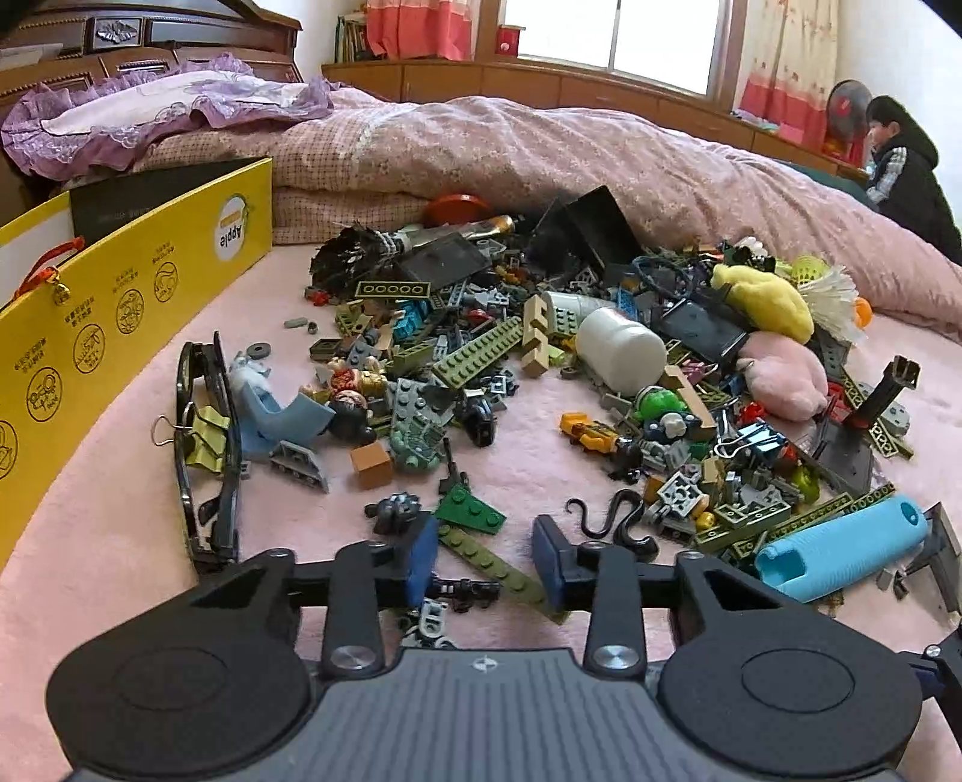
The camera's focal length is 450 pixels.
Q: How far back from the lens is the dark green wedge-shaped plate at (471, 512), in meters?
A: Close to 0.166 meters.
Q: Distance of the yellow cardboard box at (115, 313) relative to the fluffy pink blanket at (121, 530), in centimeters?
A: 12.9 centimeters or so.
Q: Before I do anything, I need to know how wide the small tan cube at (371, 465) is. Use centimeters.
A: 1.5 centimeters wide.
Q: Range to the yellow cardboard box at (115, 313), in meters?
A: Approximately 0.184 meters.
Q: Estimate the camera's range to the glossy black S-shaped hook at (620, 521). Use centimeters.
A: Its depth is about 17.7 centimeters.
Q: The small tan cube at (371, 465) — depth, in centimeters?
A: Roughly 17.0 centimeters from the viewpoint.
